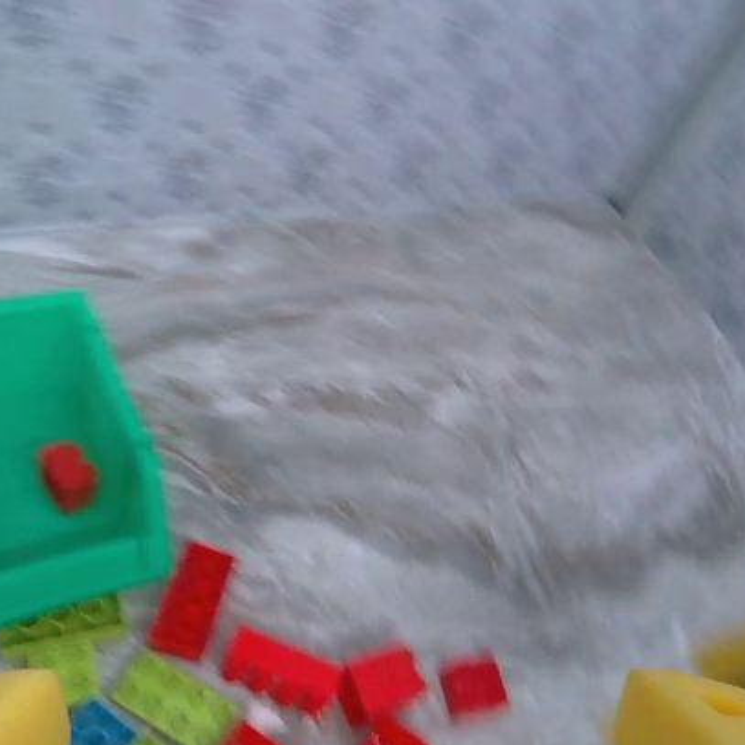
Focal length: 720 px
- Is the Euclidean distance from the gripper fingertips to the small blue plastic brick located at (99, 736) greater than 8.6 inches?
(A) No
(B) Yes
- B
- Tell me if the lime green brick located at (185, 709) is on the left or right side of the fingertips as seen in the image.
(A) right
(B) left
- B
